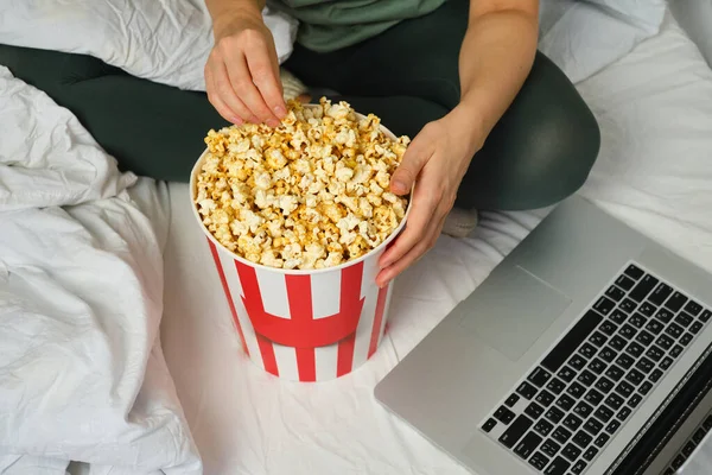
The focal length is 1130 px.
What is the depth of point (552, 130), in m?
1.320
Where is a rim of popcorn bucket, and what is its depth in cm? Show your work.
Position in the image: (292, 270)
Endpoints: (195, 215), (401, 227)
Apparent size = sqrt((401 - 195)^2 + (227 - 215)^2) = 206 px
Real size: about 21.0 cm
Distance from the camera = focal length * real size / apparent size = 1130 * 21.0 / 206 = 115.2 cm
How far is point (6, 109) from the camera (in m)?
1.338
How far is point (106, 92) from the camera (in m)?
1.359
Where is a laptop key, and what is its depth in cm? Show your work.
Position in the image: (572, 341)
Endpoints: (546, 368), (597, 312)
Apparent size = sqrt((597 - 546)^2 + (368 - 312)^2) = 76 px
Real size: about 8.7 cm
Distance from the camera = focal length * real size / apparent size = 1130 * 8.7 / 76 = 129.4 cm
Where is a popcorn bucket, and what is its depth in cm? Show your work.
Position in the image: (304, 308)
Endpoints: (216, 272), (380, 339)
Apparent size = sqrt((380 - 216)^2 + (339 - 272)^2) = 177 px
Real size: about 18.6 cm
Distance from the camera = focal length * real size / apparent size = 1130 * 18.6 / 177 = 118.7 cm
